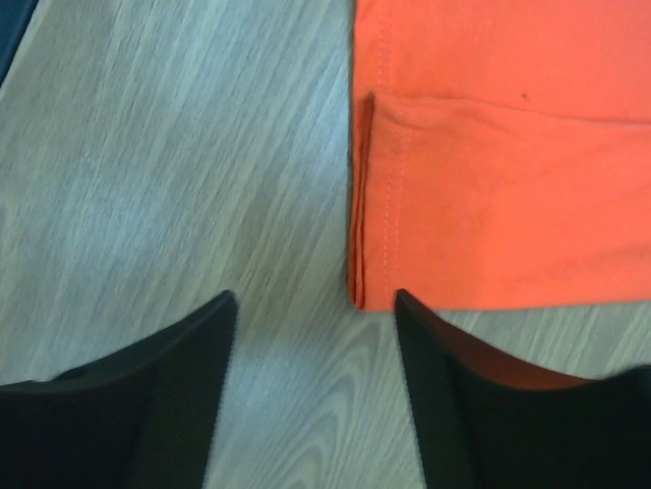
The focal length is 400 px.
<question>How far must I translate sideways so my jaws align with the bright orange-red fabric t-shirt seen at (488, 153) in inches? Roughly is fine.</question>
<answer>right 3</answer>
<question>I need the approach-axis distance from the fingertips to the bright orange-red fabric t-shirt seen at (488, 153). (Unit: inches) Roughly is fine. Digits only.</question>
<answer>3</answer>
